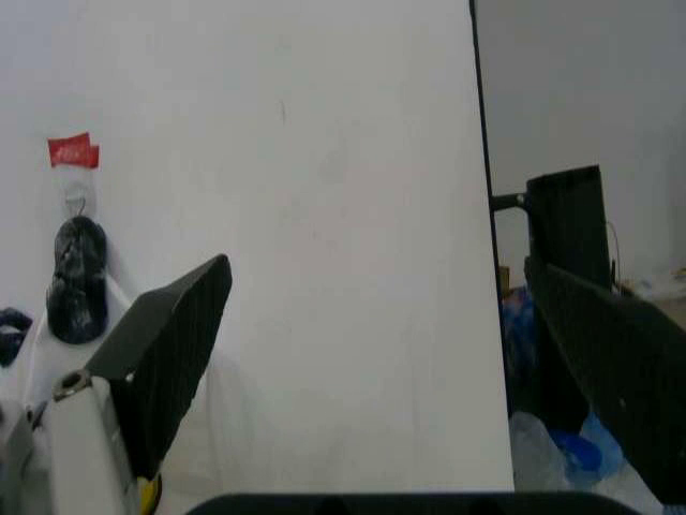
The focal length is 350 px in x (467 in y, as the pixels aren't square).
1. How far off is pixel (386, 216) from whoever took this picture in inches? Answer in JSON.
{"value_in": 16.6}
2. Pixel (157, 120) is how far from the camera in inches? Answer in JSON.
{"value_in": 16.6}
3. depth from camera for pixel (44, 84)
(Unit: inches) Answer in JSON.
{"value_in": 16.6}
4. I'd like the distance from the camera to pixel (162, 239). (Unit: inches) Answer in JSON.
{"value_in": 16.7}
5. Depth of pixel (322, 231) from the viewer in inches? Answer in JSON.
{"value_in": 16.7}
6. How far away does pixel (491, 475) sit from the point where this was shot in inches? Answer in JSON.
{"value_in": 17.1}
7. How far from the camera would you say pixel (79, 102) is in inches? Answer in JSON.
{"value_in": 16.6}
